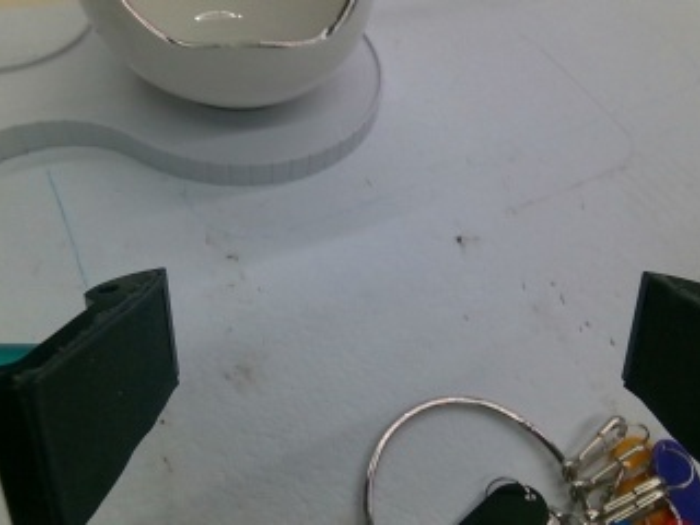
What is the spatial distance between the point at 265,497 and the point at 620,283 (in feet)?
0.67

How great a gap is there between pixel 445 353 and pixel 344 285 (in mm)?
55

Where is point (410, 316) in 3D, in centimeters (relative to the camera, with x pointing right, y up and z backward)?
(2.8, -2.5, -21.8)

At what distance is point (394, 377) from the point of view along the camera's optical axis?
7.92 inches

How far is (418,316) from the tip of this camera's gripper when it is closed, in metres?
0.11

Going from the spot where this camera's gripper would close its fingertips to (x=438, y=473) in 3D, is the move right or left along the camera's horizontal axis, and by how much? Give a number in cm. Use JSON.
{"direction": "right", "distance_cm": 2.4}

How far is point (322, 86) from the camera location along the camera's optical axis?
0.884ft

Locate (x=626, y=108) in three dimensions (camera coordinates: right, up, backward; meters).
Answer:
(0.196, 0.110, -0.334)

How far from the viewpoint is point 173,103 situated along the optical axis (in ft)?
0.80

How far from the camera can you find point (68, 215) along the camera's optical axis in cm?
21.6

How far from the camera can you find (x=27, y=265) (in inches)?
7.88

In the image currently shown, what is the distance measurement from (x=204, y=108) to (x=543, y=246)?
0.19m

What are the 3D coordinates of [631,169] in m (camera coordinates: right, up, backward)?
(0.179, 0.059, -0.300)

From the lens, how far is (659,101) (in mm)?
345

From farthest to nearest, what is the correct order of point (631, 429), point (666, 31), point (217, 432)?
point (666, 31), point (631, 429), point (217, 432)

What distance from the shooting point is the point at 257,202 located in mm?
238

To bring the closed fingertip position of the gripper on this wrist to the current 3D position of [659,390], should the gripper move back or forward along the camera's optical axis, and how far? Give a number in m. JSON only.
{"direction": "back", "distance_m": 0.027}

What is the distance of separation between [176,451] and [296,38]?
0.687 ft

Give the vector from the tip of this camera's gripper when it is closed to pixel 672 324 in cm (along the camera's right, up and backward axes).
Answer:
(4.7, -0.4, 3.0)

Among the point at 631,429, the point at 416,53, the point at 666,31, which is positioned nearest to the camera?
the point at 631,429

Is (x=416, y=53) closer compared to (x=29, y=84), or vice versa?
(x=29, y=84)

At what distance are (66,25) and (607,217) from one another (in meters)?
0.33

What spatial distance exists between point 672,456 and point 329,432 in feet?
0.46

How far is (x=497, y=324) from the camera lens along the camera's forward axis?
0.734 feet

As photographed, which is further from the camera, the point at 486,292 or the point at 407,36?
the point at 407,36

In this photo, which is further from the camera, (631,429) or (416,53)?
(416,53)

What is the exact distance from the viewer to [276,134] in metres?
0.25
